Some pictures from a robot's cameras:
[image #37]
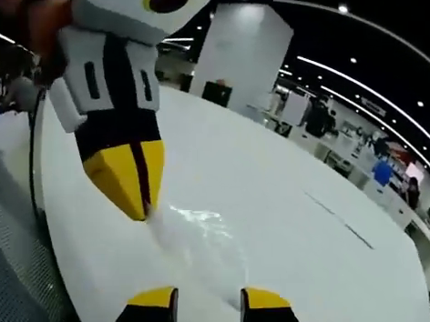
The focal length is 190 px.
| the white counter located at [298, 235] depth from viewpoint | 12.9 inches |
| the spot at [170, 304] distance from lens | 2.8 inches |
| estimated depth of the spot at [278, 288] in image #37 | 8.2 inches |
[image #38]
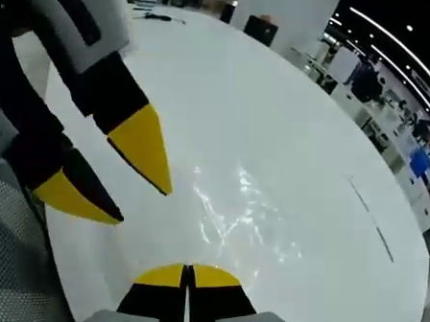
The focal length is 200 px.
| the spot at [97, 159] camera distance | 8.5 inches |
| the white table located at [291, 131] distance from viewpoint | 17.6 inches |
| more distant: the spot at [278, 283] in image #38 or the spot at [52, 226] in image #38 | the spot at [278, 283] in image #38 |
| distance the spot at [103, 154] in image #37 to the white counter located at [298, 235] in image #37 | 14.1 inches |
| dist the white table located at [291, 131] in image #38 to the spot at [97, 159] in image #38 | 15.9 inches |
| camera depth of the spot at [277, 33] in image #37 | 91.4 inches |
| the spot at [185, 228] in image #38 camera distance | 8.3 inches |
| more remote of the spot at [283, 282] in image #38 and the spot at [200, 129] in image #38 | the spot at [200, 129] in image #38 |
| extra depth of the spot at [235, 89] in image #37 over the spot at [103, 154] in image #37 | 99.8 inches |
